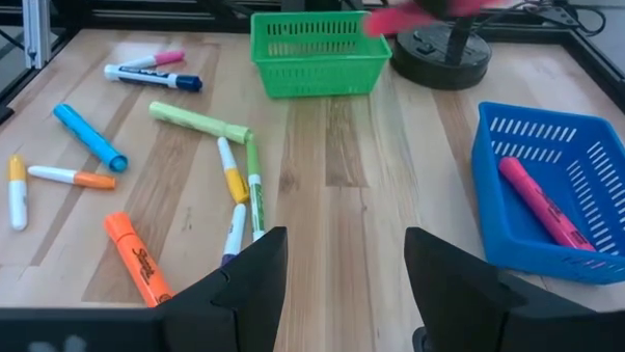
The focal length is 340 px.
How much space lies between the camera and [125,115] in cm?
37.3

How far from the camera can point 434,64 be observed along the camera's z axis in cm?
40.8

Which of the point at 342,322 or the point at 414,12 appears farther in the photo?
the point at 342,322

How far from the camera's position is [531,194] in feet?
0.965

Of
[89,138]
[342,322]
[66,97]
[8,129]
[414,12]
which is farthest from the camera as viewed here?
[66,97]

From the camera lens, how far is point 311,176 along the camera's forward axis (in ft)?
1.060

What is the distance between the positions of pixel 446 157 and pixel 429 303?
282mm

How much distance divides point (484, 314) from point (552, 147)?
33.5cm

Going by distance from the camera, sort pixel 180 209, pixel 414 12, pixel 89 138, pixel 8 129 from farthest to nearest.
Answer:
pixel 8 129, pixel 89 138, pixel 180 209, pixel 414 12

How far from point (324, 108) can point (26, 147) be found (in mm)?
310

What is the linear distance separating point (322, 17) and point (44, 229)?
37.2 centimetres

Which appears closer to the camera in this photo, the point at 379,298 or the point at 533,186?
the point at 379,298

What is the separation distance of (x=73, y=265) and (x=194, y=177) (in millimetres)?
117

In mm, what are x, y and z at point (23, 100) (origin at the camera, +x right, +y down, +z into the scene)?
(-333, -87, 387)

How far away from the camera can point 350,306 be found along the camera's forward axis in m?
0.242

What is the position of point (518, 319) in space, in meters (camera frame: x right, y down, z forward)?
(0.034, 0.024, 0.055)

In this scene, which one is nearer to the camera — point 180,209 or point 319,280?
point 319,280

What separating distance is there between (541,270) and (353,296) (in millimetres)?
144

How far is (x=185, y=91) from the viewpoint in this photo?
405mm

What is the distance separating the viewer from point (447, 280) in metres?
0.077

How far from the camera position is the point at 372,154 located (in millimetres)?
344

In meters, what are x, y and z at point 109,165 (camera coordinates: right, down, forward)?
(-0.189, -0.010, 0.312)

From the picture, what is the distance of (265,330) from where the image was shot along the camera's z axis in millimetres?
78
